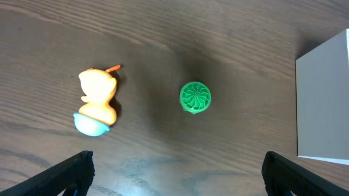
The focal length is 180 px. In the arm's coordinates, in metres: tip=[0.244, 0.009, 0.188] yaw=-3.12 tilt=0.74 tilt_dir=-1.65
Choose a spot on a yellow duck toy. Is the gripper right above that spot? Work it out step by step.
Yellow duck toy: at (97, 101)
Where the gripper would land: (163, 153)
Gap right in the picture: about -0.101 m
Gap up in the picture: about 0.072 m
Picture right, in the arm's axes = (cos(yaw), sin(yaw)) = (cos(-3.12), sin(-3.12)) = (-1.000, -0.022)
Picture up, in the arm's axes = (-sin(yaw), cos(yaw)) = (0.022, -1.000)
Move = gap right * picture right + gap up * picture up = -0.101 * (-1.000, -0.022) + 0.072 * (0.022, -1.000) = (0.103, -0.070) m
New position = tip + move = (0.244, 0.009) + (0.103, -0.070) = (0.347, -0.061) m
Length of the move = sqrt(0.103^2 + (-0.070)^2) = 0.125 m
Lined up (within 0.02 m)? 0.125 >= 0.02, so no
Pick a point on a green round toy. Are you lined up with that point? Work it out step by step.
Green round toy: at (194, 97)
Where the gripper would land: (163, 153)
Gap right in the picture: about 0.046 m
Gap up in the picture: about 0.087 m
Picture right, in the arm's axes = (cos(yaw), sin(yaw)) = (cos(-3.12), sin(-3.12)) = (-1.000, -0.022)
Picture up, in the arm's axes = (-sin(yaw), cos(yaw)) = (0.022, -1.000)
Move = gap right * picture right + gap up * picture up = 0.046 * (-1.000, -0.022) + 0.087 * (0.022, -1.000) = (-0.044, -0.088) m
New position = tip + move = (0.244, 0.009) + (-0.044, -0.088) = (0.200, -0.079) m
Length of the move = sqrt((-0.044)^2 + (-0.088)^2) = 0.098 m
Lined up (within 0.02 m)? 0.098 >= 0.02, so no
